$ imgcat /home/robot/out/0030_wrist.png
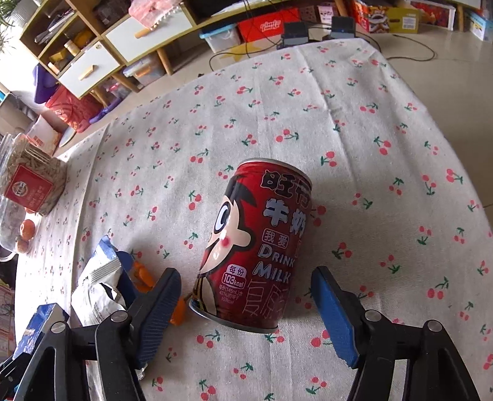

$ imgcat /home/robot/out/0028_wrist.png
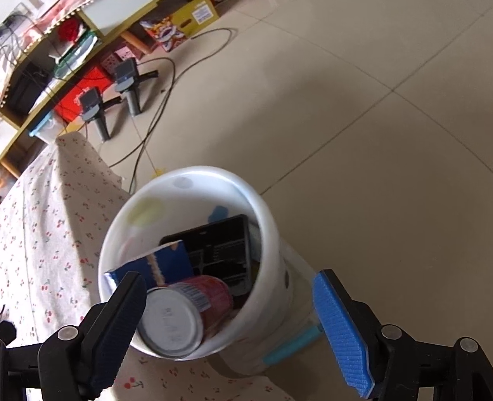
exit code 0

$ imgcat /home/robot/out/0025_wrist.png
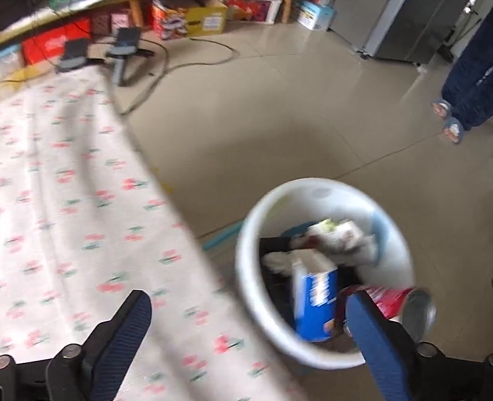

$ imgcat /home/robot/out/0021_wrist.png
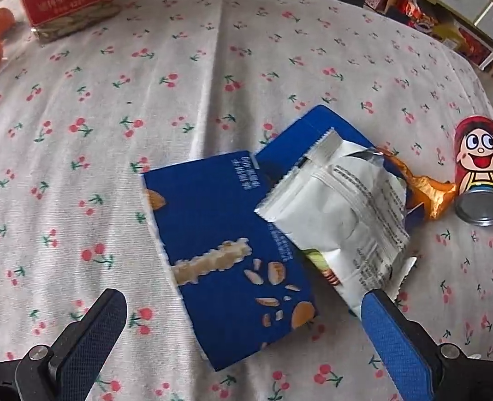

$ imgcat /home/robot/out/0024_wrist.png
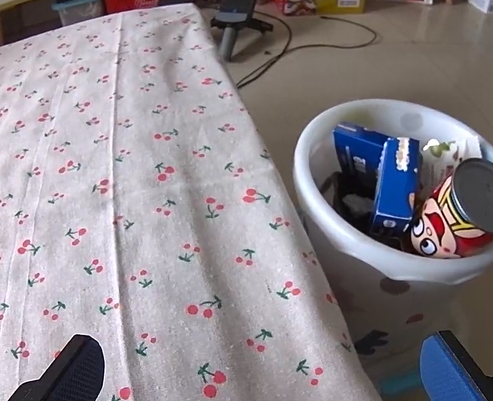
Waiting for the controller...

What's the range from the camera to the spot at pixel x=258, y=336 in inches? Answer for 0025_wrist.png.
7.0 in
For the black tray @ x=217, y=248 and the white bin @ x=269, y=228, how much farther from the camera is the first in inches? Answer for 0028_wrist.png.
2.8 in
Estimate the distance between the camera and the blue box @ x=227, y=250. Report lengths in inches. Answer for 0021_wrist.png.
4.5 in
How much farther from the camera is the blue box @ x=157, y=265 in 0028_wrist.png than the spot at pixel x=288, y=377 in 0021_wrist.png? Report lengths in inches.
4.7 in
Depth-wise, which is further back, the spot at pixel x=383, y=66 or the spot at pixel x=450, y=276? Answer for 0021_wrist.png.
the spot at pixel x=383, y=66
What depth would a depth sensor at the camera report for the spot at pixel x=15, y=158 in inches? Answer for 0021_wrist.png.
5.4 in
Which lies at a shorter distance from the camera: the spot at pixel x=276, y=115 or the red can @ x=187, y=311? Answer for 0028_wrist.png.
the red can @ x=187, y=311
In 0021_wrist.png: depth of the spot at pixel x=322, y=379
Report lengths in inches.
4.9 in
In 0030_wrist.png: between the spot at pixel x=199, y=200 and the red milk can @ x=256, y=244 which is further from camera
the spot at pixel x=199, y=200
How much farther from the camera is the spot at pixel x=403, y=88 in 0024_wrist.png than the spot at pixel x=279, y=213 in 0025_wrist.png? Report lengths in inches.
24.1 in
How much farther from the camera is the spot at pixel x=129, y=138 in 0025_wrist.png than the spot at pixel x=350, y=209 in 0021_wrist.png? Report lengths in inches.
4.6 in
